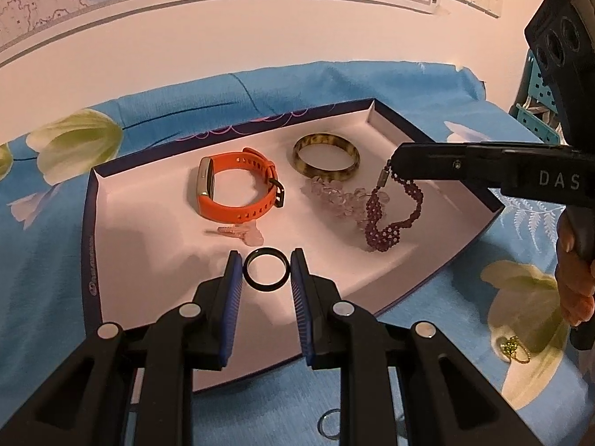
How far off is the pink charm near <245, 231> from whoever took this picture? Give it in centimeters. Answer in a sentence. That's 18.3 cm.
Exceeds 10 cm in width: the orange watch near <251, 159>? no
